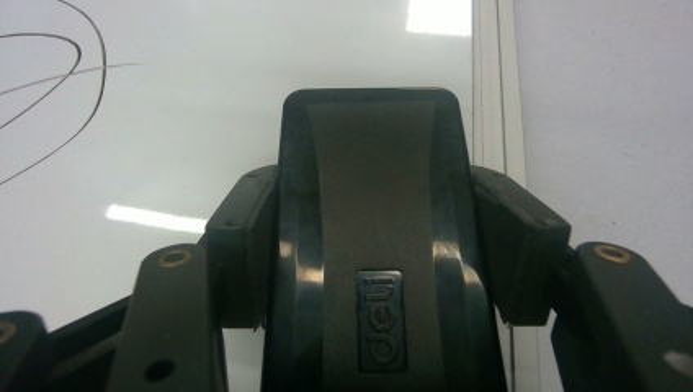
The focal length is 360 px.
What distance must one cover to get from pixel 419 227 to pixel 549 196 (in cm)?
7.7

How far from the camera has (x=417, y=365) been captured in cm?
6.6

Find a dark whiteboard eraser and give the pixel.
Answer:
(371,147)

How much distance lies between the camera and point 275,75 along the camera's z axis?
0.143 meters

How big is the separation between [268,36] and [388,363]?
0.138 meters

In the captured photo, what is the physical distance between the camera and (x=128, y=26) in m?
0.157

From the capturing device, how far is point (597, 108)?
144 millimetres

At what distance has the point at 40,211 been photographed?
121 millimetres

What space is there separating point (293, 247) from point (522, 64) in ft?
0.441

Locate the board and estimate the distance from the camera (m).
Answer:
[203,105], 0.138 m

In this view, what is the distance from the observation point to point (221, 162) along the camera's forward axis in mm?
127

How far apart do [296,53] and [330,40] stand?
1.6cm

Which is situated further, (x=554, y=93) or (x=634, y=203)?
(x=554, y=93)

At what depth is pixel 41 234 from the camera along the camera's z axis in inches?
4.64

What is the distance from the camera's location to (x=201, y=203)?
0.121 m

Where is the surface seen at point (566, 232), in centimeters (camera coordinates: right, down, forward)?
(4.2, 0.7, 6.7)

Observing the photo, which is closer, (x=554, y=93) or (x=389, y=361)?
(x=389, y=361)

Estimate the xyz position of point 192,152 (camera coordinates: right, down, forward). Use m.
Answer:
(-0.056, -0.016, 0.129)

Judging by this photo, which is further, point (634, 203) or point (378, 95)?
point (634, 203)
